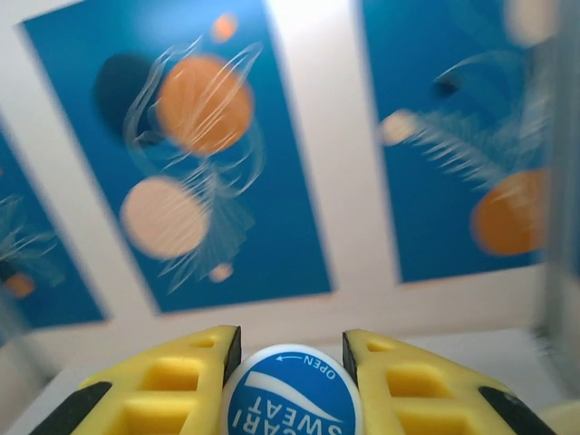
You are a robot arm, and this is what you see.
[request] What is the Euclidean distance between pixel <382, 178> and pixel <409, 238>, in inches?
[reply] 5.2
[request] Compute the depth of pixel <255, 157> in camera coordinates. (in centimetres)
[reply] 62.6
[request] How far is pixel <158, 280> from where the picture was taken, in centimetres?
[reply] 77.3
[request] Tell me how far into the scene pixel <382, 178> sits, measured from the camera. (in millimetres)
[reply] 614
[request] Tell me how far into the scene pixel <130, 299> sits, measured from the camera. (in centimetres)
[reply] 80.6
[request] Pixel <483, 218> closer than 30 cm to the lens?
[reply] No.
